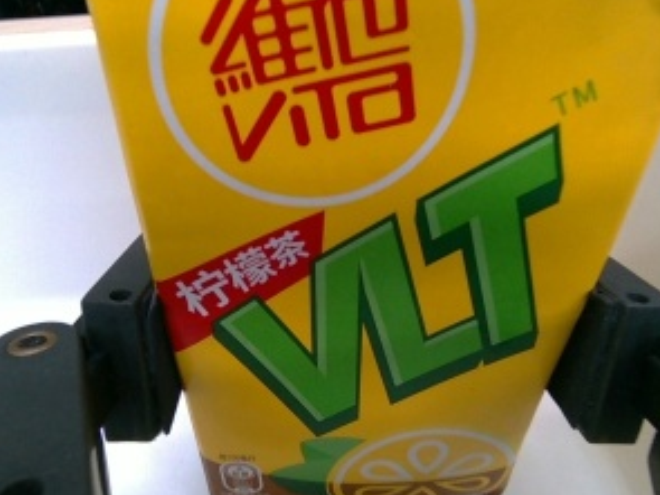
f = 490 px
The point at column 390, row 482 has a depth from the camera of 0.092 m.
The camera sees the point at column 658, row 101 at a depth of 0.055 m.
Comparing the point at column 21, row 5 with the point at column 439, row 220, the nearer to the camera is the point at column 439, row 220.
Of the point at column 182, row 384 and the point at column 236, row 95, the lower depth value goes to the point at column 236, row 95.
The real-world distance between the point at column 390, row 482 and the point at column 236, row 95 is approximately 0.077 m.
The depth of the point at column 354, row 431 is 0.083 m.
